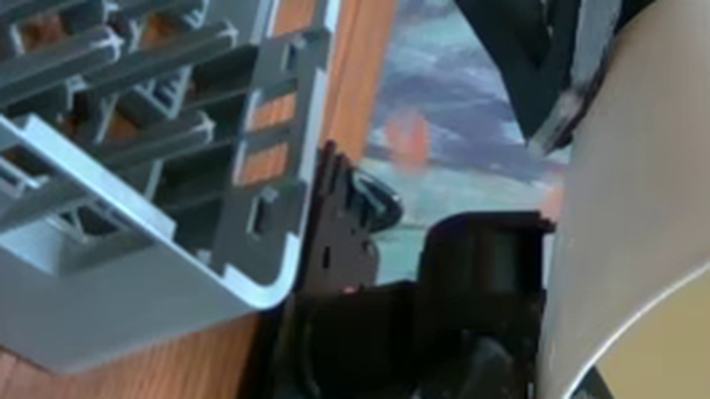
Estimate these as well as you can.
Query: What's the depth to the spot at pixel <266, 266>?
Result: 0.370 meters.
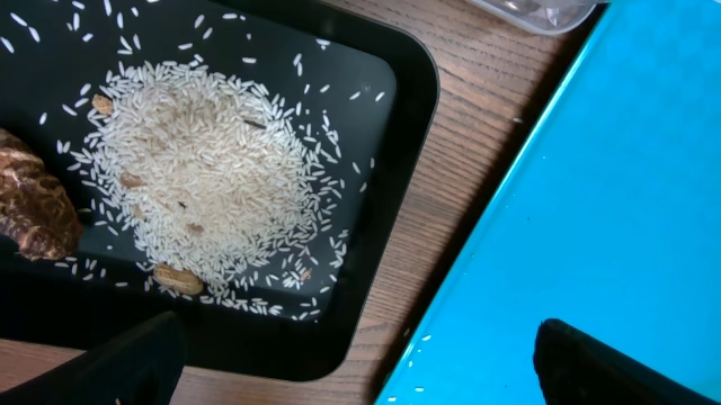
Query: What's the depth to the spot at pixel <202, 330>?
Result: 0.217 meters.
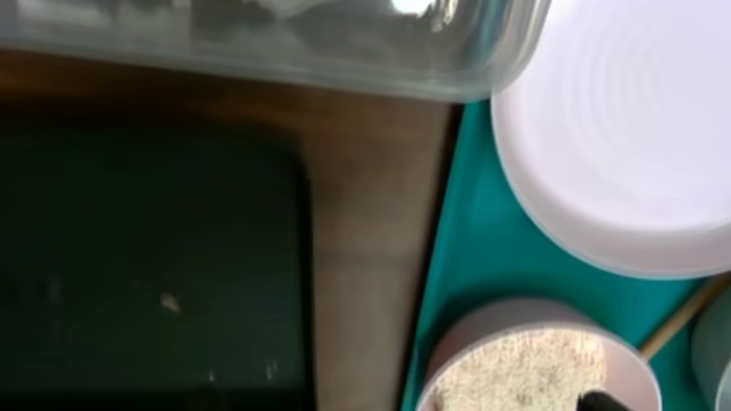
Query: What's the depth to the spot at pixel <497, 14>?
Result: 0.223 meters.
